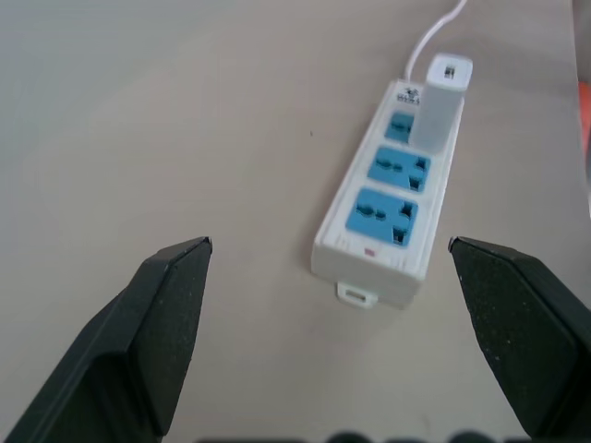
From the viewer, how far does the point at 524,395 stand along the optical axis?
7.1 cm

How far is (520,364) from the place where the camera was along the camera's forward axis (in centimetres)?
7.2

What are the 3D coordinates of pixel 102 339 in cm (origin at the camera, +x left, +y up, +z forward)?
(3.2, -1.9, 6.1)

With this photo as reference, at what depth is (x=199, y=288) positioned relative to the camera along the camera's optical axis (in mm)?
94

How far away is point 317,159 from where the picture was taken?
27.6 centimetres

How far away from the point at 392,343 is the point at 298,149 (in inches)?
6.25

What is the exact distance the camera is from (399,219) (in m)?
0.19

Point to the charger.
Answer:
[441,101]

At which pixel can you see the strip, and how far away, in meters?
(388, 211), 0.197 meters

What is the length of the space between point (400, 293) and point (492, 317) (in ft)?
0.36

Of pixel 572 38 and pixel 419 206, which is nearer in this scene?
pixel 419 206

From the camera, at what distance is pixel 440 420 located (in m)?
0.17

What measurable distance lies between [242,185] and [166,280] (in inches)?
7.50

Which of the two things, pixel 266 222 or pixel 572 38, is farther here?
pixel 572 38

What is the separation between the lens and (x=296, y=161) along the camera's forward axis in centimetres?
27.5

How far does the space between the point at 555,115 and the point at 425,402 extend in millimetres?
283

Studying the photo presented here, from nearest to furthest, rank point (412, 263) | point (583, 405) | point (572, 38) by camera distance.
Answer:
point (583, 405), point (412, 263), point (572, 38)

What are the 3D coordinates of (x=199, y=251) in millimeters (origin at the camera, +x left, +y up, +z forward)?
(25, -7, 95)

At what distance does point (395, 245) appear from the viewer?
0.607 ft
